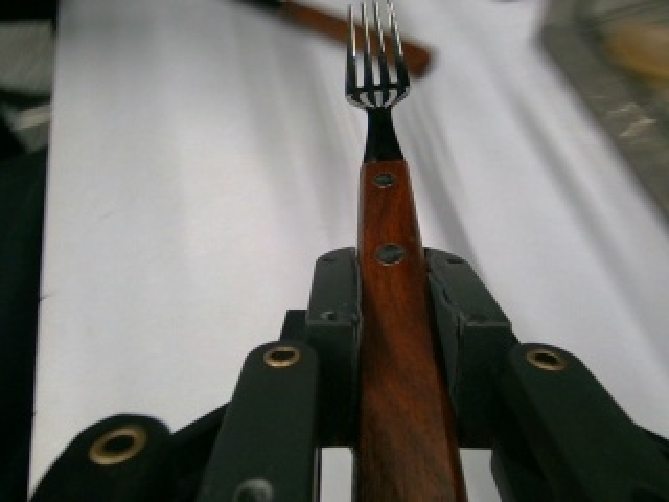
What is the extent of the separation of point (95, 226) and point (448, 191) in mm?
163

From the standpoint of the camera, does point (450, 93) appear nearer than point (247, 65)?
Yes

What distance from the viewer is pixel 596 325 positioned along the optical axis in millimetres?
167

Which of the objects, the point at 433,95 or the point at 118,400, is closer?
the point at 118,400

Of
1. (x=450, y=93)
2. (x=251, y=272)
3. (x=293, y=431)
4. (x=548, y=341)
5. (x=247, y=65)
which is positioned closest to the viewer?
(x=293, y=431)

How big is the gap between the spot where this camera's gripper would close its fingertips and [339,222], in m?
0.090

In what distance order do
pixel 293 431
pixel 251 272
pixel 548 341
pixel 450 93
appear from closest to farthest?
pixel 293 431 < pixel 548 341 < pixel 251 272 < pixel 450 93

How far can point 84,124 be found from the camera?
0.803 feet

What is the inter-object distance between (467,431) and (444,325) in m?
0.017

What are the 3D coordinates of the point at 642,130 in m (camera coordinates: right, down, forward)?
(0.119, -0.047, 0.172)

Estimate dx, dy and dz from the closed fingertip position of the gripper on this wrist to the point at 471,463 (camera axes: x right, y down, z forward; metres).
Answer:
(0.034, 0.063, 0.035)

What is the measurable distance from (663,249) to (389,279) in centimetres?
14.8

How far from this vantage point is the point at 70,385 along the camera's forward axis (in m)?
0.179

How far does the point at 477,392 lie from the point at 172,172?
0.633 feet

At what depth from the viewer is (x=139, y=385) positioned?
0.176m

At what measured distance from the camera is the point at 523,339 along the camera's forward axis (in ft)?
0.548

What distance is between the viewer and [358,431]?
69 mm

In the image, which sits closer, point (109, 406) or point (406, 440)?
point (406, 440)

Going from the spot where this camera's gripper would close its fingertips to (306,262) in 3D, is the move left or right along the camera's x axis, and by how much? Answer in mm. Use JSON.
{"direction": "left", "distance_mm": 23}

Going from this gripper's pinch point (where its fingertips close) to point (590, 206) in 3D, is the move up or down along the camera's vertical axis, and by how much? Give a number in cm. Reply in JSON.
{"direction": "up", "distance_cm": 2.6}

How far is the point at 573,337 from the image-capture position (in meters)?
0.166

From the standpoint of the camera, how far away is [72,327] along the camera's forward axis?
0.190 m

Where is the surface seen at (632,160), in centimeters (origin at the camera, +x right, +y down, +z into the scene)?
(12.2, -3.7, 18.2)

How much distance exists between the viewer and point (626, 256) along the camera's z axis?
17.7 cm

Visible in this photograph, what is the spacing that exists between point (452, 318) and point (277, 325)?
0.117m

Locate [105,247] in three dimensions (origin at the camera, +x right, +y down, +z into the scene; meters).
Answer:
(-0.104, -0.001, 0.207)

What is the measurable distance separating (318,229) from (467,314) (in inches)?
5.19
